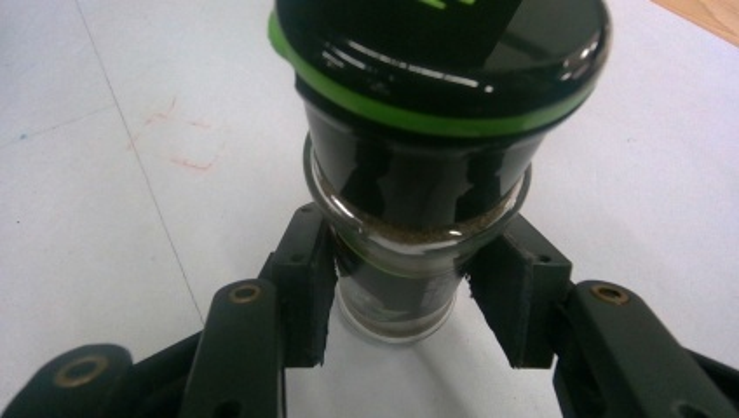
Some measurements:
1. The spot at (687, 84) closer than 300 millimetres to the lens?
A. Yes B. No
A. Yes
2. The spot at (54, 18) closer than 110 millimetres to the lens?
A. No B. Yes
A. No
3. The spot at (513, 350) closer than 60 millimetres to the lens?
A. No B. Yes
A. No
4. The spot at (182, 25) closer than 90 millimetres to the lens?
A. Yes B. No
B. No
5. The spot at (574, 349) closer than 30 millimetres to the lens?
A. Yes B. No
B. No
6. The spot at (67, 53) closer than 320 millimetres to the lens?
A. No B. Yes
B. Yes
